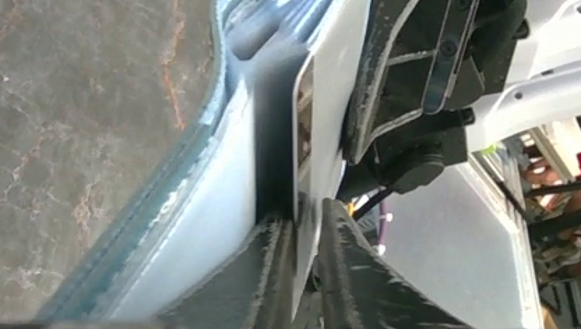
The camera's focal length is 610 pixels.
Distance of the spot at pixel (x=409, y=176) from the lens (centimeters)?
45.1 centimeters

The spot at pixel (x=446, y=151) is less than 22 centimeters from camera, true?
No

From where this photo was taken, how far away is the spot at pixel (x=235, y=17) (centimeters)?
12.0 centimeters

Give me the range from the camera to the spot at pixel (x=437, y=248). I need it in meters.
0.697 meters

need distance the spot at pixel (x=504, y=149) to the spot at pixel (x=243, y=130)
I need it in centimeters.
108.5 centimeters

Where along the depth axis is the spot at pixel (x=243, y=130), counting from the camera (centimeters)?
11.5 centimeters

